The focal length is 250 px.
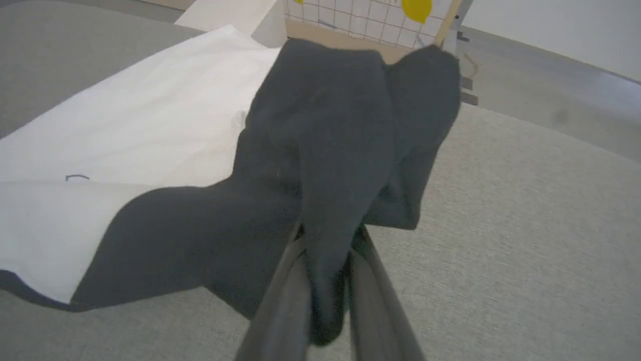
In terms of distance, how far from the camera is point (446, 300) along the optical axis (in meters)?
0.189

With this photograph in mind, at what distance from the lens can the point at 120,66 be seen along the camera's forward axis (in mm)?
281

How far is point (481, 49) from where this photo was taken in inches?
32.96

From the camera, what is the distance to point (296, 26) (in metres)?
0.793

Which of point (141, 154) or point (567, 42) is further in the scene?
point (567, 42)

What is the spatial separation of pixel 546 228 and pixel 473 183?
75 millimetres

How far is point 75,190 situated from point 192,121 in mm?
115

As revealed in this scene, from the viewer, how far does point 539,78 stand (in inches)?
31.66

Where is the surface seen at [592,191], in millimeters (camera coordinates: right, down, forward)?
(284, 12, 245)

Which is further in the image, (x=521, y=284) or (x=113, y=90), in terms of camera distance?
(x=113, y=90)

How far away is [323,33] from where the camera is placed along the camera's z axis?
784mm

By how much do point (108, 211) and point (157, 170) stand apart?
4.9cm

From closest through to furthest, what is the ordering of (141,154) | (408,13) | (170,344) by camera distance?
1. (170,344)
2. (141,154)
3. (408,13)

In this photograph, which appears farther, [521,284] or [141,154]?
[141,154]

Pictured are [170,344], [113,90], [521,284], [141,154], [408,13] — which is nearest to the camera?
[170,344]

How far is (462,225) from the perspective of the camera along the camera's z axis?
0.215 m

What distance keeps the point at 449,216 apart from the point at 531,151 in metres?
0.140

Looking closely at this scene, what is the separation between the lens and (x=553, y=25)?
68.3cm

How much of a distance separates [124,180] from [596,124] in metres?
1.177

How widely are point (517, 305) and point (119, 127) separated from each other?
1.276 ft

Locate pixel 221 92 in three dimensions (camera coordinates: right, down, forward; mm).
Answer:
(-104, -91, 258)

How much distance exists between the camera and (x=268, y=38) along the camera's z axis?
72.6cm

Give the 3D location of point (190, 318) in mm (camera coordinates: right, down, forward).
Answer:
(-95, 101, 177)
